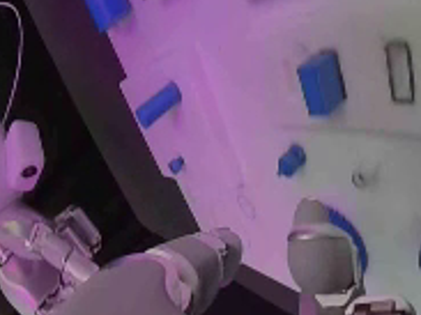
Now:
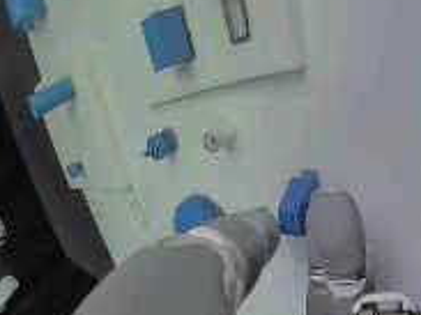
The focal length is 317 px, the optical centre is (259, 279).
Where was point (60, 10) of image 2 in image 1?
[154, 12]
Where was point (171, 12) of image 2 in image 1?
[323, 56]
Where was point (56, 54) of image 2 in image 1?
[150, 55]
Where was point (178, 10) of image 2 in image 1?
[331, 54]
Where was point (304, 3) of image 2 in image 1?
out of view
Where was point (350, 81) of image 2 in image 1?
out of view
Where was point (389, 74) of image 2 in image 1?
out of view
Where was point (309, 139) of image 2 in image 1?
out of view
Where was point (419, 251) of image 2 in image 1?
out of view
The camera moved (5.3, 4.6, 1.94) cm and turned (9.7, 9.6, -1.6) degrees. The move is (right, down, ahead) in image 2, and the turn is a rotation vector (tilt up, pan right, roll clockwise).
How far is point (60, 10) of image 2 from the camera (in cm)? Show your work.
Same point in image 1: (154, 12)
Lens distortion: too large to triangulate
Estimated depth ~ 19.0 cm
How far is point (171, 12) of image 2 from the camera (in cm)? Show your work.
Same point in image 1: (323, 56)
Lens distortion: too large to triangulate
Estimated depth ~ 12.9 cm
